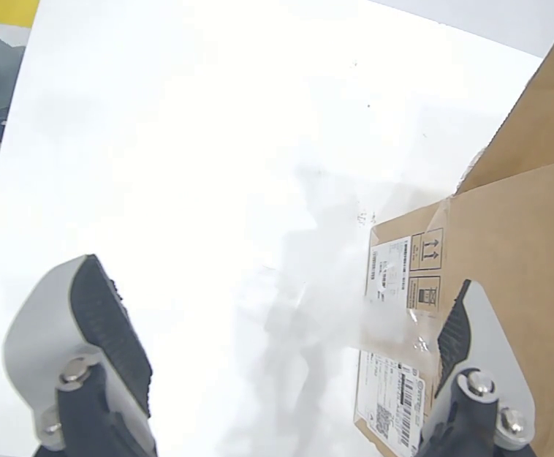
Check which of the spot at x=21, y=7 and the table at x=182, y=132 is farther from the camera. The spot at x=21, y=7 is further away.
If I'm looking through this camera, how far away is the spot at x=194, y=69 (centimetres)? Maybe 42.0 centimeters.
Would you say the spot at x=438, y=311 is behind the spot at x=20, y=229, depth-wise, from the camera's view? No.
How far from the table at x=182, y=132 is the spot at x=250, y=281 (centimetres)? It comes to 18.4 centimeters.
The spot at x=439, y=177 from the spot at x=138, y=58, distance (centimetres)? About 38.7 centimeters.
